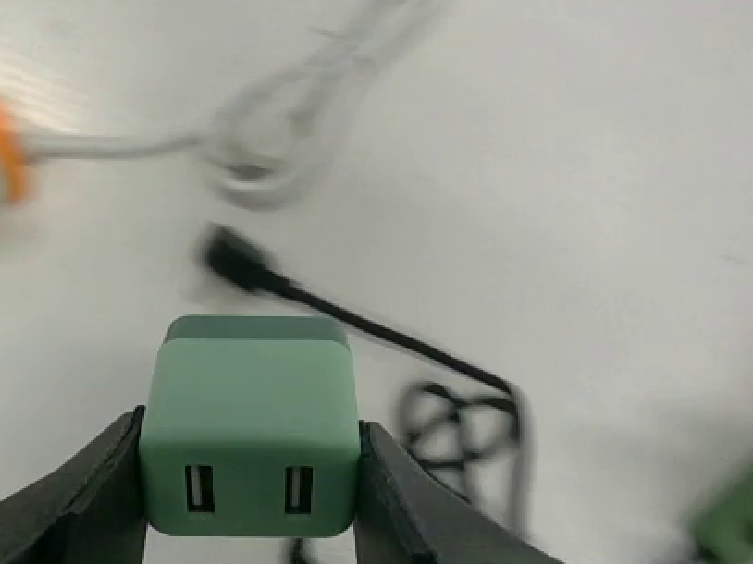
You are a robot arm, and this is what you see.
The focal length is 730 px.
> Tell me if the green plug adapter would slide into a 5 cm opening without touching the sides. (Y/N)
Y
> depth from camera for the green plug adapter
12.7 cm
